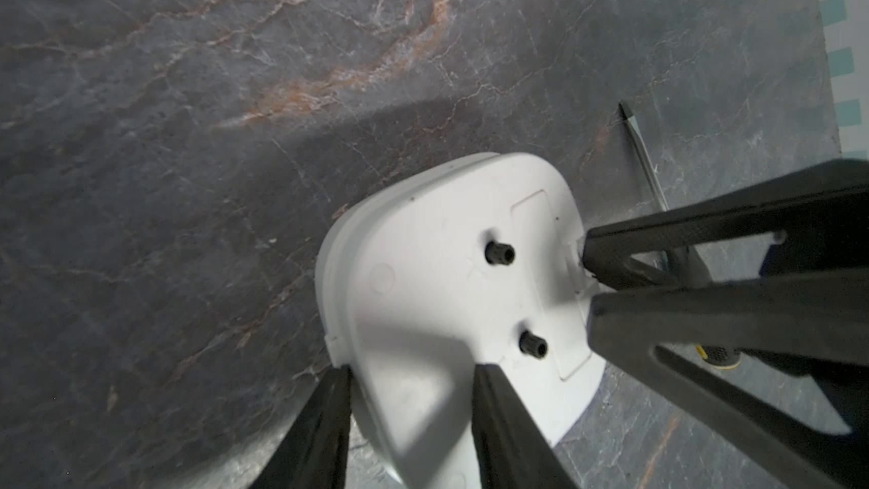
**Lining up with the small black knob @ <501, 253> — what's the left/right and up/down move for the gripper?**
right: 2.8 centimeters, up: 2.8 centimeters

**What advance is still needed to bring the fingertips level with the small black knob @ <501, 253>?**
2.1 centimeters

